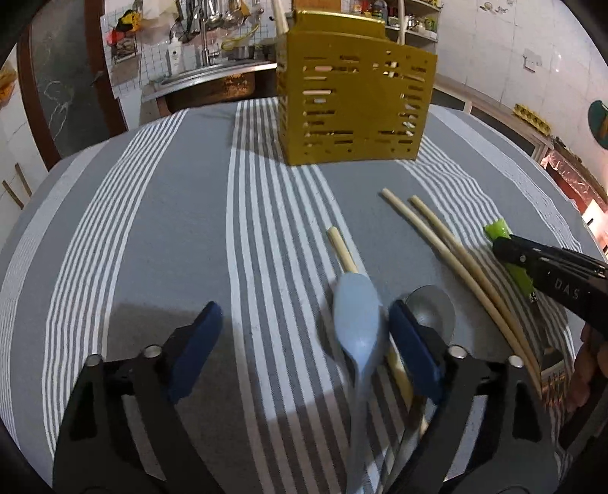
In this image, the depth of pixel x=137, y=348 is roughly 4 in.
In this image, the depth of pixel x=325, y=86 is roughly 6 in.
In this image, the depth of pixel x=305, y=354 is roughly 4 in.
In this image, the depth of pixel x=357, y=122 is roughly 8 in.
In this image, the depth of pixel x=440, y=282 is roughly 5 in.
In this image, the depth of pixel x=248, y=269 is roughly 6 in.
